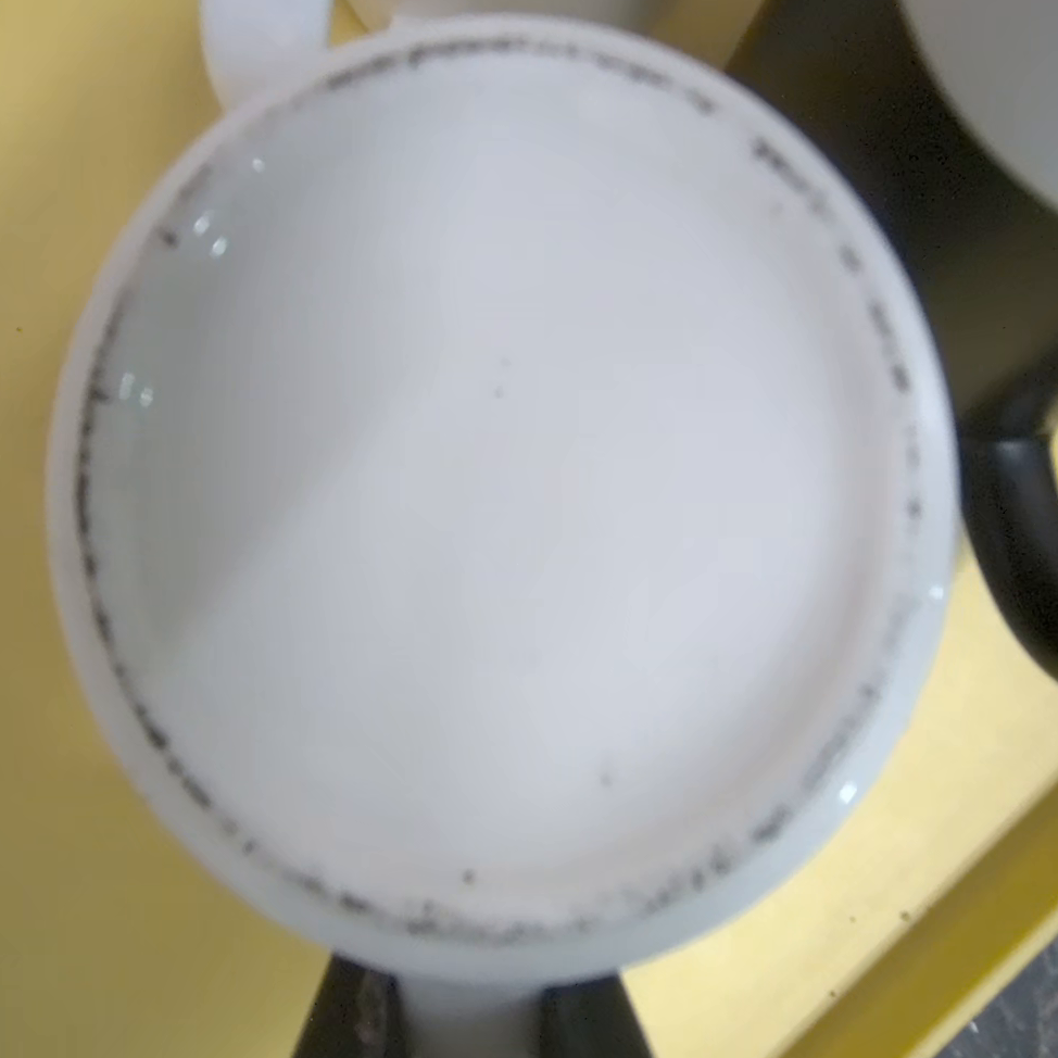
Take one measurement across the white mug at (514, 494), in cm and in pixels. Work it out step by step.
Physical size ≈ 7.4 cm
Edge pixels: (91, 706), (914, 295)
Size in the image = √((914 − 91)² + (706 − 295)²) = 920 px
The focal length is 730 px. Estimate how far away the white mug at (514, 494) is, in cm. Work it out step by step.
Distance = focal length × physical size ÷ size in the image = 730 × 7.4 ÷ 920 = 5.9 cm
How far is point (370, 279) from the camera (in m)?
0.064
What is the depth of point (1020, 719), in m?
0.131
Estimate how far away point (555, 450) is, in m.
0.063
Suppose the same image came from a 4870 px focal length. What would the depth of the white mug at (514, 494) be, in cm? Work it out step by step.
Distance = focal length × physical size ÷ size in the image = 4870 × 7.4 ÷ 920 = 39.2 cm
